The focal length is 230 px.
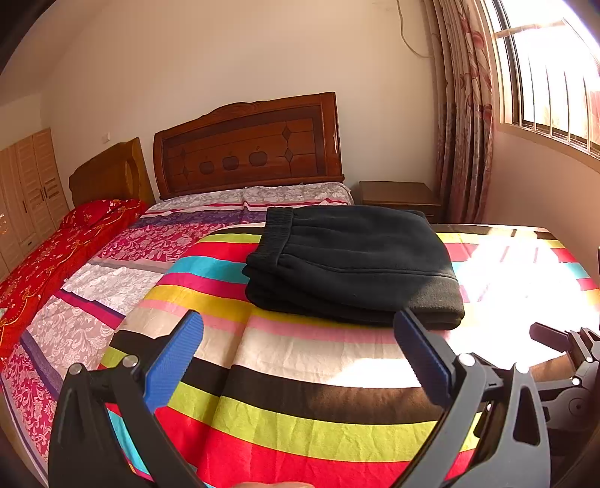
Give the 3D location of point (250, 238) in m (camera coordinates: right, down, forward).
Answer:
(-0.113, -0.020, 0.528)

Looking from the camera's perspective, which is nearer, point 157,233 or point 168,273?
point 168,273

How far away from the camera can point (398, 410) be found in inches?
6.84

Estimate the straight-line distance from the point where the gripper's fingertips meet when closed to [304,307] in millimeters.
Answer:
150

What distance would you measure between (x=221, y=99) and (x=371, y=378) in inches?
68.49

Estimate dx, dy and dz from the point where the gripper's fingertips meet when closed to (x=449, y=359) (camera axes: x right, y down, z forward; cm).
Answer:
(5.6, 0.7, -6.6)

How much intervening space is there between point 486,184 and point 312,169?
1025mm

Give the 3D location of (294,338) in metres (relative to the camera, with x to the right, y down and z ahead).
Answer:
(-0.006, 0.114, 0.274)

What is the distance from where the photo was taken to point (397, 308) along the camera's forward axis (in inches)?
9.24

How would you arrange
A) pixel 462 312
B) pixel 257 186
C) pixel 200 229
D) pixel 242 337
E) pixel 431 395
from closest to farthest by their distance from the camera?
pixel 431 395, pixel 462 312, pixel 242 337, pixel 200 229, pixel 257 186

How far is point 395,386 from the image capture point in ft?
0.652

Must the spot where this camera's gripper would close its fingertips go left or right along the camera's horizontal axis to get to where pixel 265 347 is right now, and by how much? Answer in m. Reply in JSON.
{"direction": "left", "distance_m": 0.042}

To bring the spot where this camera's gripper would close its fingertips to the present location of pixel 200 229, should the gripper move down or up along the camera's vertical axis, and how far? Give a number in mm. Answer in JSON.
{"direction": "up", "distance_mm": 122}

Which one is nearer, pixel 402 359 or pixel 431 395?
pixel 431 395

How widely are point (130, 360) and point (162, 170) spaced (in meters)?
1.929

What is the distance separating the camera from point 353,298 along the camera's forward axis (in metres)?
0.250

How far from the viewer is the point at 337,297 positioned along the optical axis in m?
0.256

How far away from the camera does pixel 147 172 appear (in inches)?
67.22

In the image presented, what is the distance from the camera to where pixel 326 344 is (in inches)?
10.28

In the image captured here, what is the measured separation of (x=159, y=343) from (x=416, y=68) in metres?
1.679

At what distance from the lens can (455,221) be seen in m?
1.071

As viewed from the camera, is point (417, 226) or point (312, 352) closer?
point (312, 352)

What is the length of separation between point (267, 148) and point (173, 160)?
0.782 m

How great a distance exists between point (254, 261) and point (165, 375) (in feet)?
0.744

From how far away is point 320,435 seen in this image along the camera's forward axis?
6.58 inches

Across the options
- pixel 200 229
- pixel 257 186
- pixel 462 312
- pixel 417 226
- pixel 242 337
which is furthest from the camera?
pixel 257 186

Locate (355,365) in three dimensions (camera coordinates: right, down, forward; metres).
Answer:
(0.064, 0.133, 0.231)
